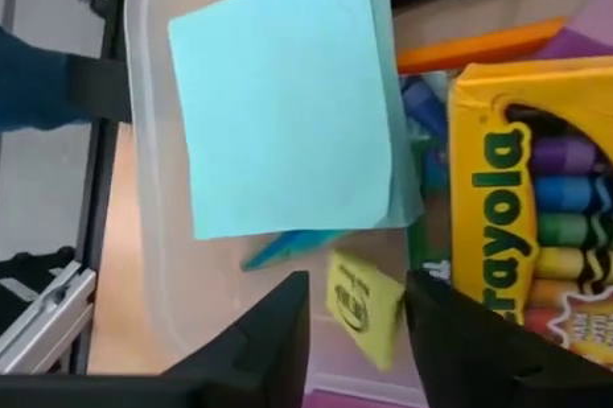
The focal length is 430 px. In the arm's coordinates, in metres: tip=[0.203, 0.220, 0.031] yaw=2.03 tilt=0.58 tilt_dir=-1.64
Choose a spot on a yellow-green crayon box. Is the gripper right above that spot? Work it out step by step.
Yellow-green crayon box: at (593, 156)
Going straight down, the gripper lands at: (365, 282)
Offset right in the picture: about 0.049 m
Offset up in the picture: about 0.032 m
Picture right, in the arm's axes = (cos(yaw), sin(yaw)) = (cos(2.03), sin(2.03)) = (-0.443, 0.896)
Picture up, in the arm's axes = (-sin(yaw), cos(yaw)) = (-0.896, -0.443)
Move = offset right * picture right + offset up * picture up = 0.049 * (-0.443, 0.896) + 0.032 * (-0.896, -0.443) = (-0.050, 0.030) m
New position = tip + move = (0.203, 0.220) + (-0.050, 0.030) = (0.153, 0.250) m
Distance to move = sqrt((-0.050)^2 + 0.030^2) = 0.058 m
Lined up (within 0.02 m)? 0.058 >= 0.02, so no
